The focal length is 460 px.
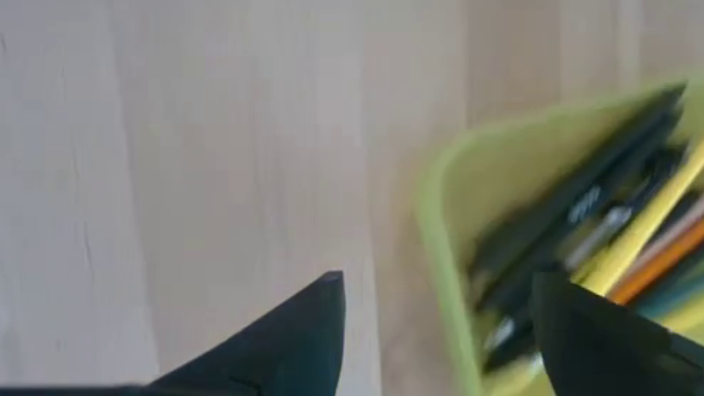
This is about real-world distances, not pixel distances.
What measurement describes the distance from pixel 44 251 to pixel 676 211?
27.8 centimetres

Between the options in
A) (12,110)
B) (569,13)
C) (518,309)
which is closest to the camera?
(518,309)

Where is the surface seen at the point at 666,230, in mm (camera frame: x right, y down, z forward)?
(157, 16, 218)

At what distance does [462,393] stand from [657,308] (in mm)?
113

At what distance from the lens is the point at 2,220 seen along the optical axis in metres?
0.169

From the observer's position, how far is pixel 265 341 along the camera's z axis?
0.228 feet

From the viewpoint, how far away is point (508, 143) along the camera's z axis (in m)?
0.204

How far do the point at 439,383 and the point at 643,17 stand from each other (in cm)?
19.8

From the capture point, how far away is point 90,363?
0.587 feet

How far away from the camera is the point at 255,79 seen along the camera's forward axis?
18.1cm

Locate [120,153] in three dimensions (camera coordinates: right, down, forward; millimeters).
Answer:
(-84, -16, 174)

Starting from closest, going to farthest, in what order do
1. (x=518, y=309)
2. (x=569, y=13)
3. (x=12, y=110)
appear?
1. (x=518, y=309)
2. (x=12, y=110)
3. (x=569, y=13)

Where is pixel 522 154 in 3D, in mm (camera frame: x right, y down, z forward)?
(78, -20, 206)

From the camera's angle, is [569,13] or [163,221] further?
[569,13]

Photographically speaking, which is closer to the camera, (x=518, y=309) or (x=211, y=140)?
(x=518, y=309)

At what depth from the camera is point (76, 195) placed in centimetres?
17.3

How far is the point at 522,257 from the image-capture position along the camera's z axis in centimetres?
20.5

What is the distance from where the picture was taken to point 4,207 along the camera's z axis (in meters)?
0.169

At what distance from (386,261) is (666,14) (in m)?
0.179

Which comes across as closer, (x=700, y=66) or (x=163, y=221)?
(x=163, y=221)

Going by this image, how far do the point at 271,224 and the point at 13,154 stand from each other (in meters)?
0.090

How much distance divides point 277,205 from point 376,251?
0.046 metres

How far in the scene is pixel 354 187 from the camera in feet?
0.631
